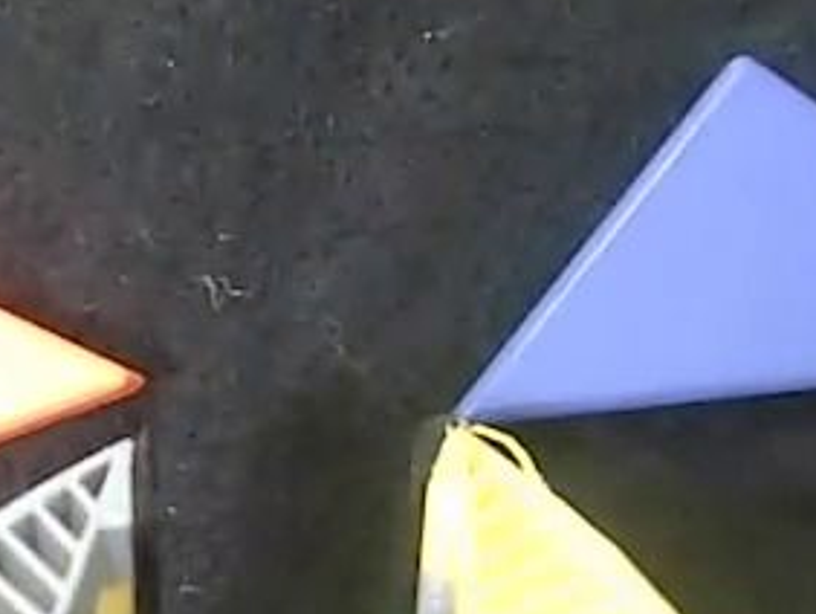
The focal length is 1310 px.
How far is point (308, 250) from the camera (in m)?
0.150
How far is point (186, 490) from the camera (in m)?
0.151
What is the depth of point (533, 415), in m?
0.139
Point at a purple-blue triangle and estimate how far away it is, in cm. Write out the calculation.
Position in the image: (776, 256)
Edge pixels: (770, 73), (804, 390)
Span in the image = √((804 - 770)² + (390 - 73)²) = 319 px
Physical span ≈ 3.2 cm
Distance = focal length · physical span / span in the image = 1310 · 3.2 / 319 = 13.1 cm
